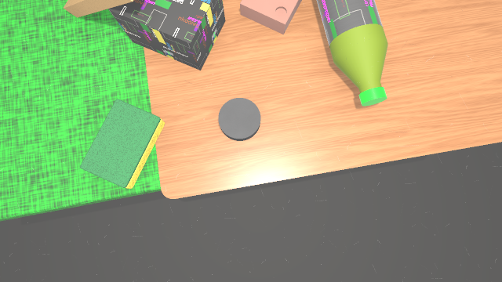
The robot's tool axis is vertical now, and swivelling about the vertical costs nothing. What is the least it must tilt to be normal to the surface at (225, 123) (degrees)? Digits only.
0
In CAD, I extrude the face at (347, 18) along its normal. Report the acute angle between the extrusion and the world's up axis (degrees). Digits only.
28
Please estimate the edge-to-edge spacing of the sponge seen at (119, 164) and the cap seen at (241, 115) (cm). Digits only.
7.1
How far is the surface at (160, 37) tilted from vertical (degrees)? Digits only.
0
